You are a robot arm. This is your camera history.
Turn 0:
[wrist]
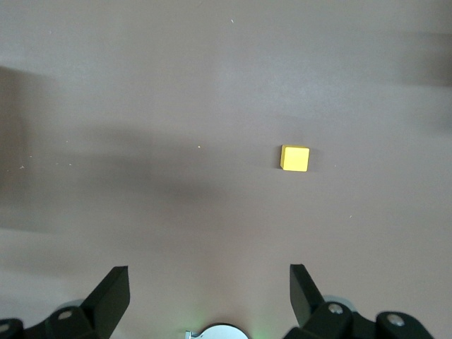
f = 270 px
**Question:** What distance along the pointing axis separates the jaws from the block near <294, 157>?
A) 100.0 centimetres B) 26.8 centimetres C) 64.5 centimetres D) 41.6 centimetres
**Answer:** D

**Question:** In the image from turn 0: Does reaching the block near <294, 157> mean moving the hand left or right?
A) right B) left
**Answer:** A

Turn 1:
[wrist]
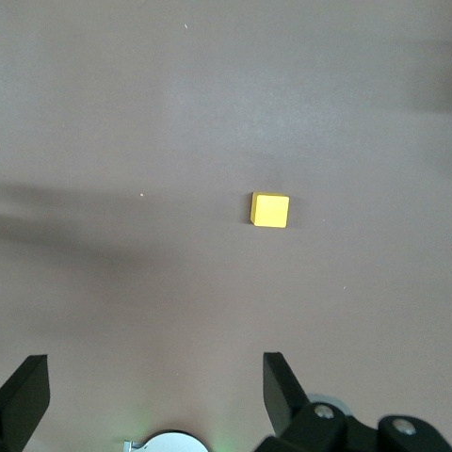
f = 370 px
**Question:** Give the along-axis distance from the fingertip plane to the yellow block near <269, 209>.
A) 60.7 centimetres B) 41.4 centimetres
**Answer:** B

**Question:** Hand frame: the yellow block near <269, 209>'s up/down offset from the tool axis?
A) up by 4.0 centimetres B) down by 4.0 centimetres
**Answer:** A

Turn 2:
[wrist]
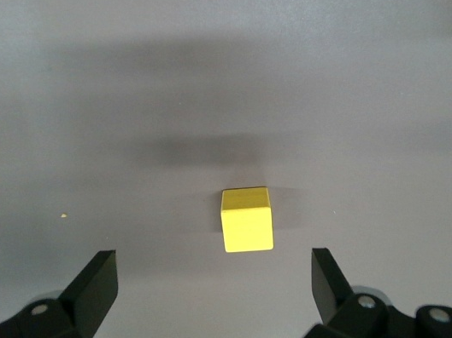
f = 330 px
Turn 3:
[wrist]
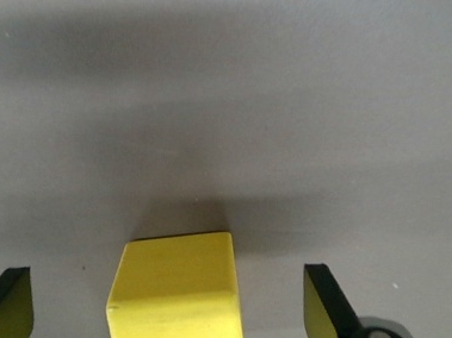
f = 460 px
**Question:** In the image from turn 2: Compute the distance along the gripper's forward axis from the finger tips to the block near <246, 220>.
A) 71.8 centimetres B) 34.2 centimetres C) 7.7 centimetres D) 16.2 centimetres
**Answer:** D

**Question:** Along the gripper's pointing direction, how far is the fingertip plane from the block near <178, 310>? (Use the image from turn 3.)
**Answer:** 0.8 centimetres

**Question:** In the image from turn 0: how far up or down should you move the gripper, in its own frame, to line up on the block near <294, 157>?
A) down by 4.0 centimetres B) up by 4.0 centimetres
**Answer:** B

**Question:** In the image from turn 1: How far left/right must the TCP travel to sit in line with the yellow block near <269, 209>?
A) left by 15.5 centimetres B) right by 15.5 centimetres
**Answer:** B

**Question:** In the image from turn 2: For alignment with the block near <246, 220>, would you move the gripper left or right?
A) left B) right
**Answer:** B

